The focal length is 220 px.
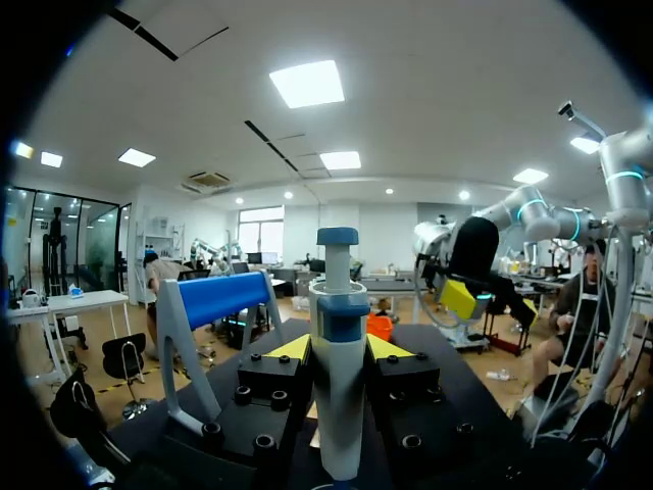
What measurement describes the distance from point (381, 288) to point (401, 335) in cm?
130.1

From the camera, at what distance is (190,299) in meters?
0.253

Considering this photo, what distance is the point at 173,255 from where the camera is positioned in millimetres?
3846

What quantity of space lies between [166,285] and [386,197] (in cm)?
541.8

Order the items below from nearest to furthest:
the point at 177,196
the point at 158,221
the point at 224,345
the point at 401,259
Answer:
the point at 224,345 < the point at 158,221 < the point at 177,196 < the point at 401,259

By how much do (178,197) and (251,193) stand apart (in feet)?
6.246

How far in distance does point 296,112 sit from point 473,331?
11.191 feet

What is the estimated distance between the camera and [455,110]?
1.735 metres

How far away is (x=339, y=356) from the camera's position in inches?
3.65

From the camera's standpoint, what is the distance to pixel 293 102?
1747 millimetres

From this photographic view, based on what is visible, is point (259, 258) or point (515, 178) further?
point (259, 258)

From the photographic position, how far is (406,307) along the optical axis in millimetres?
4064

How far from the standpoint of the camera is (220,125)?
1.999 metres

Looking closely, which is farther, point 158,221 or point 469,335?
point 158,221

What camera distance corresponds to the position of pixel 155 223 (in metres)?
3.340

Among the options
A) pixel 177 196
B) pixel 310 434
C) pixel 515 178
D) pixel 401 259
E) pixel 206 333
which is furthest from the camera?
pixel 401 259

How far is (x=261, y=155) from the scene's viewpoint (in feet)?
9.858

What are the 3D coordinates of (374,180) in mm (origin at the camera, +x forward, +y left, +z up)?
(3987, -734, 1465)

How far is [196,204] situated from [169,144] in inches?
115.09

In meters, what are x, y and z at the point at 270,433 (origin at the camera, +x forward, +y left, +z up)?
(0.050, 0.021, -0.058)

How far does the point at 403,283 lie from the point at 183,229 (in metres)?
4.748

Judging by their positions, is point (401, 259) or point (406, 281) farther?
point (401, 259)

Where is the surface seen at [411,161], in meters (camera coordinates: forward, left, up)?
(3.266, -1.259, 1.586)
